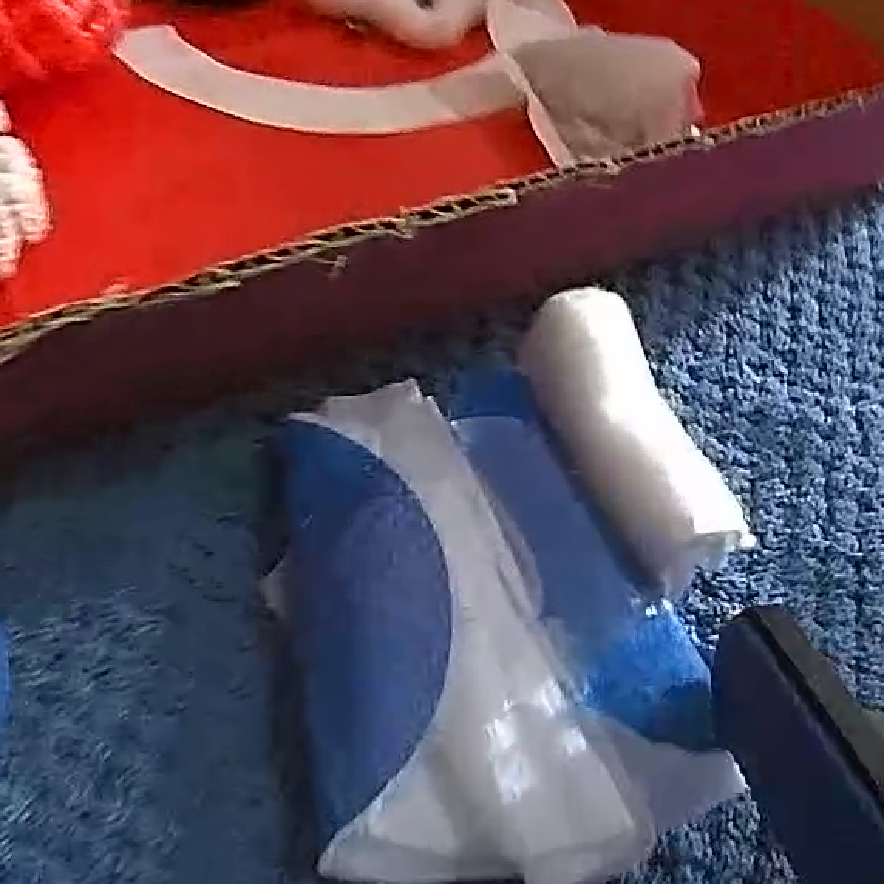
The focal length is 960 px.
Q1. Where, right or left, would the white roll be in a top-bottom flipped copy of the picture?
A1. right

Q2. Pushing it away from the image centre, which direction does the white roll go: left or right?
A2. right

